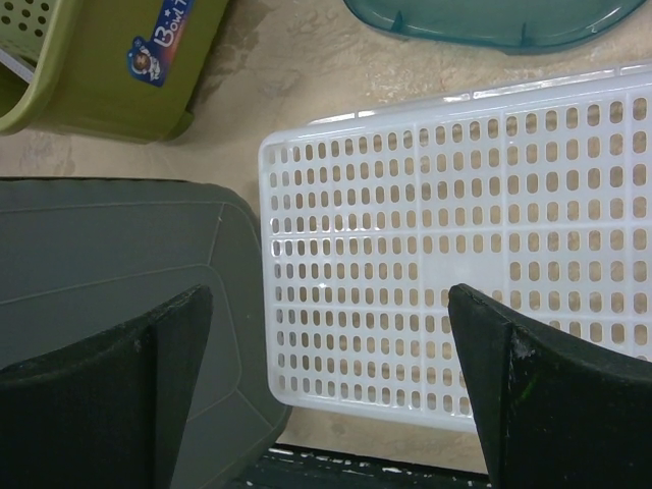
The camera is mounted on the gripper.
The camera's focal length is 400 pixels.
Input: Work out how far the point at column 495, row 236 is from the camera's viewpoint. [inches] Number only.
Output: 8.6
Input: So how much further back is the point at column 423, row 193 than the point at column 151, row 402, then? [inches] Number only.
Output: 5.3
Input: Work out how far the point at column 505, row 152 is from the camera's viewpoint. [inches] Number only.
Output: 8.5
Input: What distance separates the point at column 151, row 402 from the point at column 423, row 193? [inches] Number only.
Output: 7.2
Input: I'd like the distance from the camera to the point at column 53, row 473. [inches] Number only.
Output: 2.7
